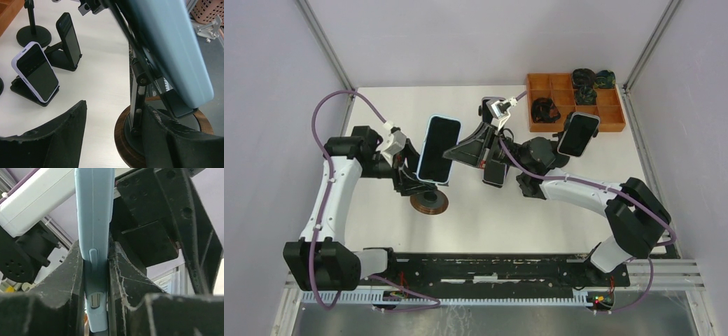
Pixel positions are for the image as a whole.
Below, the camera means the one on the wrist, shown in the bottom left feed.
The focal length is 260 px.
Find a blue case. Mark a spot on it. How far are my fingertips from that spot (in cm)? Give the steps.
Where the fingertips would meet: pixel (98, 245), depth ≈ 15.0 cm
Blue case: pixel (91, 174), depth ≈ 8.8 cm
Ahead = object depth − fingertip depth = 8.8 − 15.0 = -6.2 cm
Right of the fingertips ≈ -0.2 cm
Down from the fingertips ≈ -3.1 cm
Distance = √(ahead² + right² + down²) = √((-6.2)² + (-0.2)² + (-3.1)²) = 6.9 cm
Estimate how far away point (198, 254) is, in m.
0.21
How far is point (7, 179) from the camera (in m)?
0.75
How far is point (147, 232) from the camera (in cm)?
24.9
